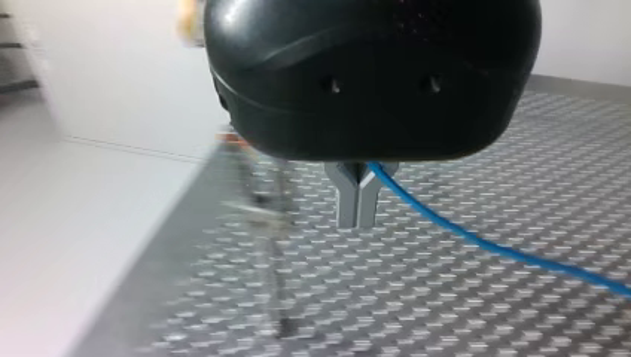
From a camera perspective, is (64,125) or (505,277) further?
(64,125)

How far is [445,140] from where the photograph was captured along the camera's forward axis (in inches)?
3.55

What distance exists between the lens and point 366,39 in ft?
0.24

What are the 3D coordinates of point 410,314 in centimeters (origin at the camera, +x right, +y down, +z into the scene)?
(6.8, 9.3, 34.6)

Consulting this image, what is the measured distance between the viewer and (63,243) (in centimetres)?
131.3

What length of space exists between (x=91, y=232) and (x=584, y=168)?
4.248 ft

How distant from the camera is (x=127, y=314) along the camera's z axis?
338 millimetres

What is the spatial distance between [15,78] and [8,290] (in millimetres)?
1043

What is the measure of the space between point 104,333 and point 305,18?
0.32 m

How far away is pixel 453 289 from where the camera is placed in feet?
1.20

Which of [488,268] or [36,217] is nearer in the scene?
[488,268]

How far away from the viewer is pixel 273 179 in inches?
9.64

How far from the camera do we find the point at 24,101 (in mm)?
1874

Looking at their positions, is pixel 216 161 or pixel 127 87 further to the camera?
pixel 127 87

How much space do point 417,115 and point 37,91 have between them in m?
2.23

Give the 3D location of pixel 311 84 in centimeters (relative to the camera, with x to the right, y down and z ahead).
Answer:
(-0.2, -1.9, 7.9)

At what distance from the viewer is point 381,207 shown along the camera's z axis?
43.9cm
